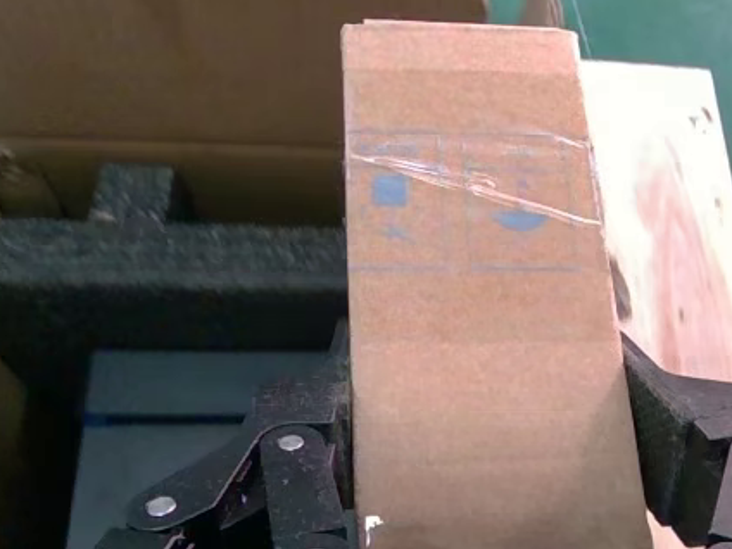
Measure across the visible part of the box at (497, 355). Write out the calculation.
Actual span ≈ 5.1 cm
Edge pixels: (352, 375), (619, 340)
Apparent span = √((619 - 352)² + (375 - 340)²) = 269 px
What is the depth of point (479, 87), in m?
0.160
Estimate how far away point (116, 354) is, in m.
0.438
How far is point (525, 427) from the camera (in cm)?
13.7
